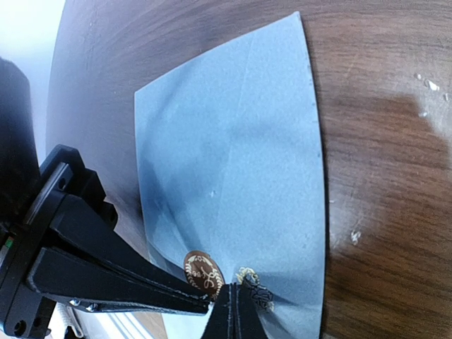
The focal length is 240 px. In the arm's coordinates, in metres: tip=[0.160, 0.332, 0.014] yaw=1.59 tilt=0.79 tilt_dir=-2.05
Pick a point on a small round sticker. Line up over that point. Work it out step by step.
Small round sticker: pixel (203, 273)
Spot straight below the gripper: (240, 291)
Gap right in the picture ~ -0.023 m
Gap up in the picture ~ 0.001 m
Picture right, in the arm's axes = (cos(yaw), sin(yaw)) = (cos(1.59), sin(1.59)) = (-0.019, 1.000)
Picture up, in the arm's axes = (-sin(yaw), cos(yaw)) = (-1.000, -0.019)
Move = gap right * picture right + gap up * picture up = -0.023 * (-0.019, 1.000) + 0.001 * (-1.000, -0.019) = (-0.001, -0.023) m
Goal = tip + move = (0.160, 0.332) + (-0.001, -0.023) = (0.159, 0.309) m
Length of the move = sqrt((-0.001)**2 + (-0.023)**2) = 0.023 m
Lined up before the move (within 0.02 m)? 0.023 >= 0.02, so no
